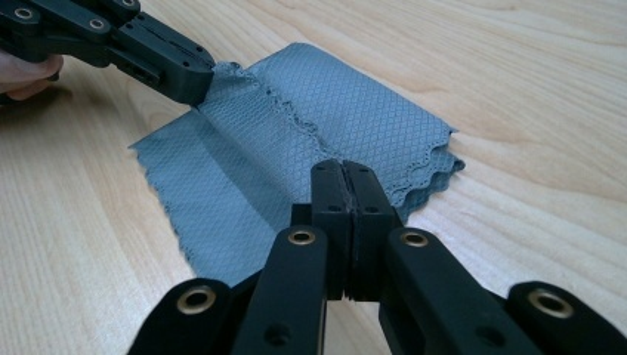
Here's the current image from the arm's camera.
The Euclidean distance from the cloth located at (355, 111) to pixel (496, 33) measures 12.7 centimeters.
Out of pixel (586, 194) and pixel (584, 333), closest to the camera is pixel (584, 333).
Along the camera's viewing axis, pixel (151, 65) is 14.3 centimeters out.
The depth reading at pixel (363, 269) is 7.6 centimeters.
